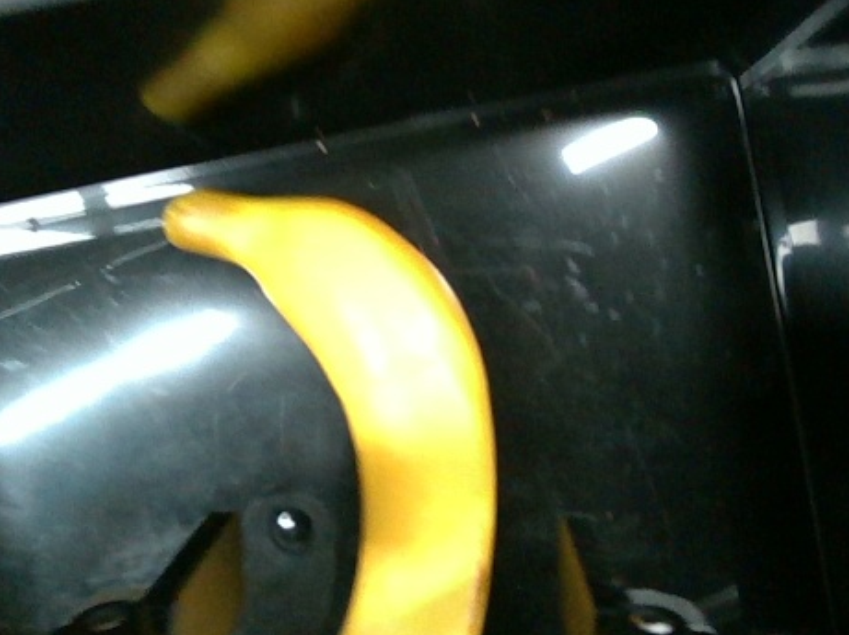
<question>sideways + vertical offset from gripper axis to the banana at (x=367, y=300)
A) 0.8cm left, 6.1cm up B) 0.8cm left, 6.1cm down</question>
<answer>A</answer>
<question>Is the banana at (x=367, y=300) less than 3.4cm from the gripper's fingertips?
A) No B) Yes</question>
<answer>A</answer>
